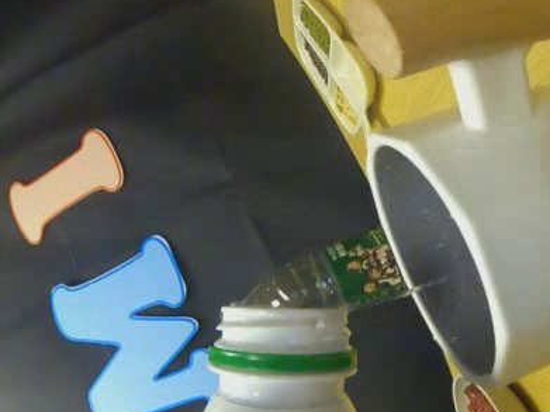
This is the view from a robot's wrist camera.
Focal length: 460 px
Input: Work out how far the spot at pixel x=293, y=371 is from the camera's viewpoint. (Unit: meters)
Output: About 0.097 m
Input: The spot at pixel x=442, y=177 nearer to the lens than the spot at pixel x=393, y=377?
Output: Yep
Input: What's the depth of the spot at pixel x=206, y=94 in this frame, in meters?
Output: About 0.913 m
Input: the spot at pixel x=78, y=138 further from lens than the spot at pixel x=235, y=262
Output: Yep
